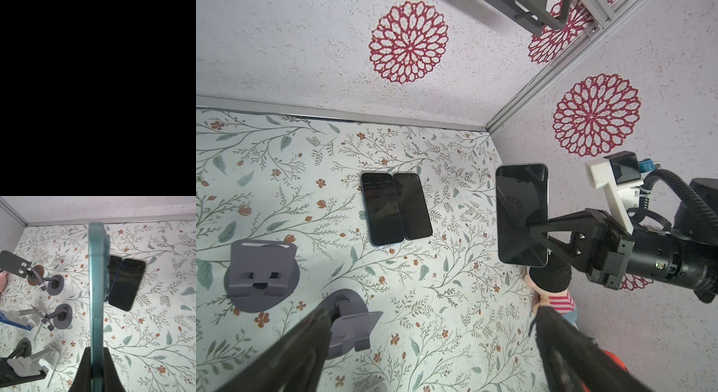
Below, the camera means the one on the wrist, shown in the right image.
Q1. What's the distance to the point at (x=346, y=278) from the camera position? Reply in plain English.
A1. About 35.8cm.

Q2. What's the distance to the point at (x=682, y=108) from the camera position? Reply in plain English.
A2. About 55.0cm.

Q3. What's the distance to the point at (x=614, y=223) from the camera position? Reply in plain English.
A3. About 29.0cm.

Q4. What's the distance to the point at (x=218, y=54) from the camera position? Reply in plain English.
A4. About 30.5cm.

